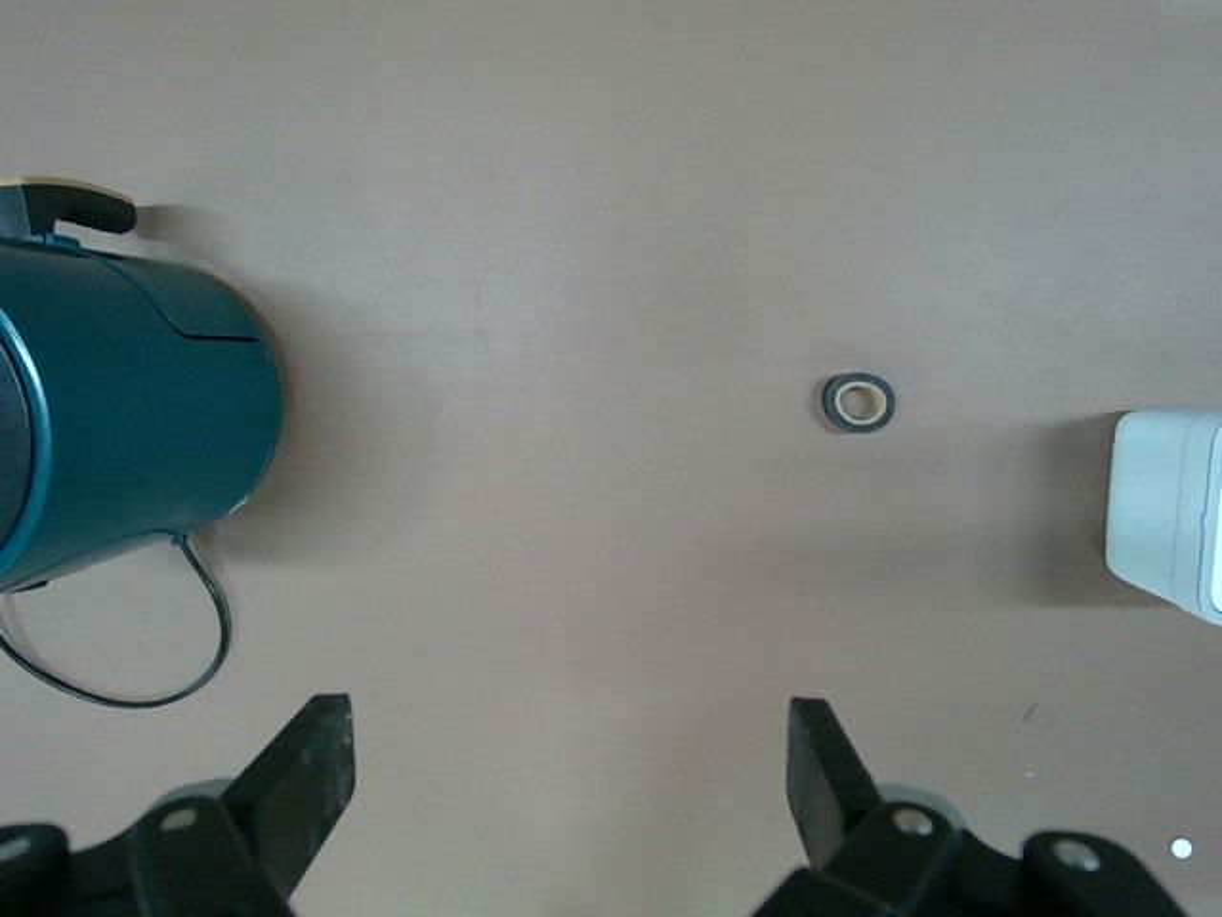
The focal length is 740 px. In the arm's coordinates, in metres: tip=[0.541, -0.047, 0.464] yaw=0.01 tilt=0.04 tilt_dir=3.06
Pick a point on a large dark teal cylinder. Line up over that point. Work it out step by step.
Large dark teal cylinder: at (113, 421)
Going straight down, the gripper lands at: (627, 493)
Offset right in the image ≈ -0.293 m
Offset up in the image ≈ 0.073 m
Image right, in the arm's axes = (cos(yaw), sin(yaw)) = (cos(0.01), sin(0.01)) = (1.000, 0.010)
Image up, in the arm's axes = (-sin(yaw), cos(yaw)) = (-0.010, 1.000)
Move = offset right × image right + offset up × image up = -0.293 × (1.000, 0.010) + 0.073 × (-0.010, 1.000) = (-0.294, 0.070) m
New position = tip + move = (0.541, -0.047) + (-0.294, 0.070) = (0.247, 0.023) m
Distance to move = √((-0.294)² + 0.070²) = 0.302 m
Already lined up (within 0.02 m)? 0.302 ≥ 0.02, so no
